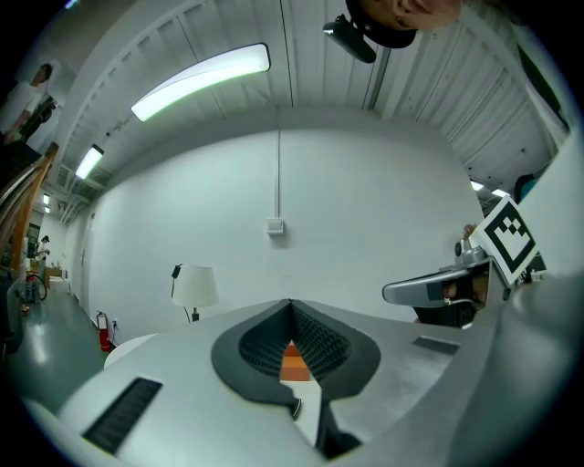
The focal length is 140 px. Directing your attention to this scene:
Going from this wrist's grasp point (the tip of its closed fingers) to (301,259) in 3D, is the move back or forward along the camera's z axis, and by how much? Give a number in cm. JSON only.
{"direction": "forward", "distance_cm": 59.1}

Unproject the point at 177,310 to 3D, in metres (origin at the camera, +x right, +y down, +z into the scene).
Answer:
(-0.737, 0.498, 0.663)

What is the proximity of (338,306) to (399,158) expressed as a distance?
1138mm

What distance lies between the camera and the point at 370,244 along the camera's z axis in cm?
69.0

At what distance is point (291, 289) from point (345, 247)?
35.3cm

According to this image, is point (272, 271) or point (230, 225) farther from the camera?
point (230, 225)

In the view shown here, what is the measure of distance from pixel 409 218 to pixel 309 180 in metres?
0.673

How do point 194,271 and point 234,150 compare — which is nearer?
point 194,271

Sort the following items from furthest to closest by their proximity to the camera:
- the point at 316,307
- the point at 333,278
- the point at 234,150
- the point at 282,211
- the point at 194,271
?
the point at 234,150 → the point at 282,211 → the point at 333,278 → the point at 194,271 → the point at 316,307

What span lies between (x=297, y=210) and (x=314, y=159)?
40.2cm

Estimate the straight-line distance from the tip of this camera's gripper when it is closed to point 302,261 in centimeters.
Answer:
59.7

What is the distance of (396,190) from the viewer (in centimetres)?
76.2

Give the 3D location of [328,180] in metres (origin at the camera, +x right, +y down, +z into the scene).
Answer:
(0.221, -0.331, 0.812)

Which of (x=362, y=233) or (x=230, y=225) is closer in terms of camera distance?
(x=362, y=233)

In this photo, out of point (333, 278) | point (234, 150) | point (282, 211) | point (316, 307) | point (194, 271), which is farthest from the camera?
point (234, 150)

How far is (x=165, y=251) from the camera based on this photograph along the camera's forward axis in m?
0.781

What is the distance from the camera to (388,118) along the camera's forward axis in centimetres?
95.7

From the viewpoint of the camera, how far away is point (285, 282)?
0.676m

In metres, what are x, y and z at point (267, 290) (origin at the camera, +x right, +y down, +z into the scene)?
(-0.126, 0.295, 0.671)

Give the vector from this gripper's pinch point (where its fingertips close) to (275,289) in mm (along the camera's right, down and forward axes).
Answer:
(-96, 235, 560)

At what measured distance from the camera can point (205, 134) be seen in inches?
42.69

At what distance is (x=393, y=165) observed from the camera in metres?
0.814

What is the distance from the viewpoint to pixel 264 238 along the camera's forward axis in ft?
2.446

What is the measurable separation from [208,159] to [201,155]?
0.128 meters

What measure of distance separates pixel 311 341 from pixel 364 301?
2.315ft

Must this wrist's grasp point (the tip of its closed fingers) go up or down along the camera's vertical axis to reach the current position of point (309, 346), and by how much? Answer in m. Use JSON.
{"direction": "down", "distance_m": 0.022}

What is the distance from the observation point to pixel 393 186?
2.527 feet
